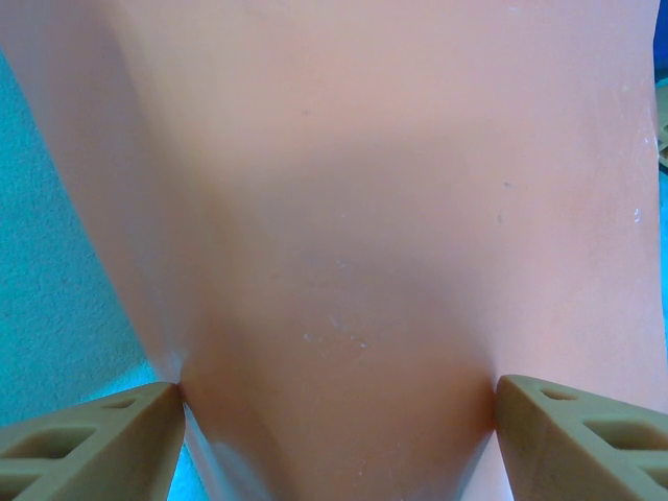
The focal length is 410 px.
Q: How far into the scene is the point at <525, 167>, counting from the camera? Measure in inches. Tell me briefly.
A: Seen from the camera, the point at <525, 167> lies at a depth of 5.1in.
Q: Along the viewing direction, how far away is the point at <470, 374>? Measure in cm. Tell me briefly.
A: The point at <470, 374> appears at a camera distance of 10.7cm.
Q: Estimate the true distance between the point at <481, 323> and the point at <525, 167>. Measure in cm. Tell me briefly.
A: The real-world distance between the point at <481, 323> and the point at <525, 167> is approximately 5.3cm.
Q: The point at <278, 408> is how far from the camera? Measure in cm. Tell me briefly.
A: The point at <278, 408> appears at a camera distance of 9.2cm.
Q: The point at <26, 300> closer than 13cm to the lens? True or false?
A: true
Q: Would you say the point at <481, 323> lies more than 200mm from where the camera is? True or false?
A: false
